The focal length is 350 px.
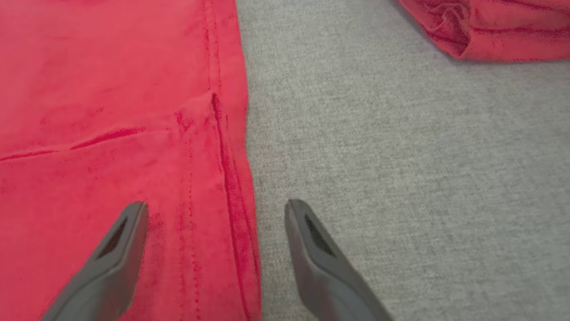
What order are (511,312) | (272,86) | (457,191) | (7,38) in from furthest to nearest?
(7,38) > (272,86) > (457,191) > (511,312)

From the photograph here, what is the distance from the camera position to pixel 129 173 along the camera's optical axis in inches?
5.10

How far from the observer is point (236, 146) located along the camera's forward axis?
0.14 m

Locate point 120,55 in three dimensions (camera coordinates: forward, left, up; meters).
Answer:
(0.185, 0.091, 0.059)

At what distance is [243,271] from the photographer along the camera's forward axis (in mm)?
108

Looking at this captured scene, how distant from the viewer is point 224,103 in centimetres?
15.3

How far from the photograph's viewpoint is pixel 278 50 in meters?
0.18

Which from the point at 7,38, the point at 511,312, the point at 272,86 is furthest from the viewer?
the point at 7,38

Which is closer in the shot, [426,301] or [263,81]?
[426,301]

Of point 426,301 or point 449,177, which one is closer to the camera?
point 426,301

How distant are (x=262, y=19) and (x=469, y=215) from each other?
0.478 ft

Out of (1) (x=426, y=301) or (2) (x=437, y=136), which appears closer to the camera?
(1) (x=426, y=301)

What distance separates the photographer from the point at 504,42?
0.17 metres

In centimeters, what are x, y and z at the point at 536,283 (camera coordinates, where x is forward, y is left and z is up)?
(11.2, -7.6, -3.8)

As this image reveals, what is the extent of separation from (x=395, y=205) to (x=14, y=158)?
0.503 ft

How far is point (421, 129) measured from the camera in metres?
0.15

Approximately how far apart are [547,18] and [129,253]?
0.624 feet

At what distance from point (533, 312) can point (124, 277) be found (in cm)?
11.7

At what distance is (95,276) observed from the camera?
0.07 meters

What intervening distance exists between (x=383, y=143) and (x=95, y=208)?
115 mm

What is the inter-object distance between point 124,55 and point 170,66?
32 millimetres

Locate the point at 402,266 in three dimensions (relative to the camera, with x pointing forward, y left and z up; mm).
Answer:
(113, -37, -34)

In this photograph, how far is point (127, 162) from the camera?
13.2 centimetres
